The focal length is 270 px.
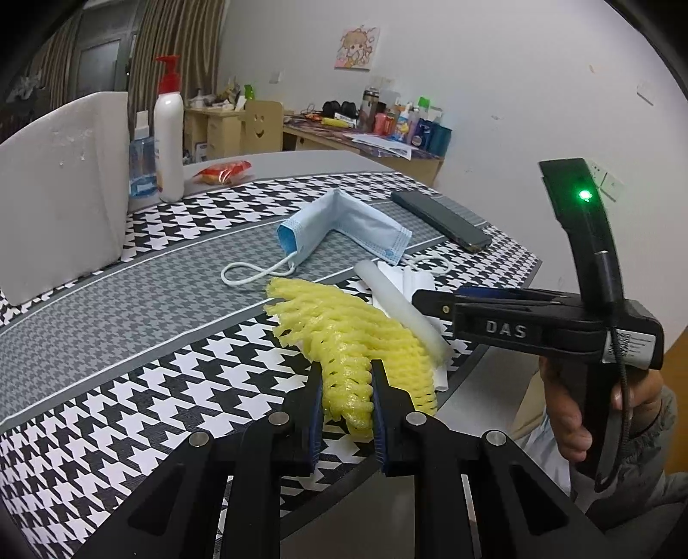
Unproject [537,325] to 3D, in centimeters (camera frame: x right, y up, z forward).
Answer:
(8.7, -1.2, 9.8)

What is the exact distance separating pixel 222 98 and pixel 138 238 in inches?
111.89

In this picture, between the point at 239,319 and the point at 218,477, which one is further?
the point at 239,319

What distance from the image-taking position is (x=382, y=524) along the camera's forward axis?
0.10 meters

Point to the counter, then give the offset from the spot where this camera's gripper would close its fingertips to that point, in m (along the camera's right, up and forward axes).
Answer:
(129, 387), offset (-0.130, -0.018, -0.018)

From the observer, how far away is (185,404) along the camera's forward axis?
0.12 m

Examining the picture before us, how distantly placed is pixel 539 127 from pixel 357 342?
117.9 centimetres

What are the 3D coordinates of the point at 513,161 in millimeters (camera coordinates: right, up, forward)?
(690, 568, 822)

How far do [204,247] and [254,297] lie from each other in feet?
0.28

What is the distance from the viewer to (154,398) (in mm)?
115

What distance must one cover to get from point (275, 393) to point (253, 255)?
0.433 feet

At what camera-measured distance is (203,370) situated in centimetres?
13.7

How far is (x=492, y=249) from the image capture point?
1.165 ft

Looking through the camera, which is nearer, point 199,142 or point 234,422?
point 234,422

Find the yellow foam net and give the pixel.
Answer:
[344,331]

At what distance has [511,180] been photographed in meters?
0.86

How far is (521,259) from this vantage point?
36.4cm

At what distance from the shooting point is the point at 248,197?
31.1cm

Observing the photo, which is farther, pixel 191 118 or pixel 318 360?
pixel 191 118
